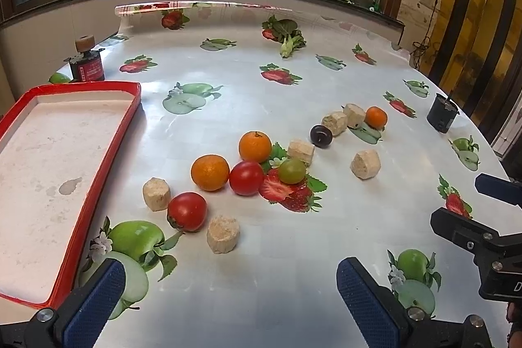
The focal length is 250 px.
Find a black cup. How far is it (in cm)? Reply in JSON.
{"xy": [438, 113], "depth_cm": 36.6}
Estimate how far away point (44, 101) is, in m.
0.312
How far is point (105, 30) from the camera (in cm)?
119.6
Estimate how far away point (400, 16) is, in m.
0.945
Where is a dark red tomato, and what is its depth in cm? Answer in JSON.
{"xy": [246, 176], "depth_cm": 22.4}
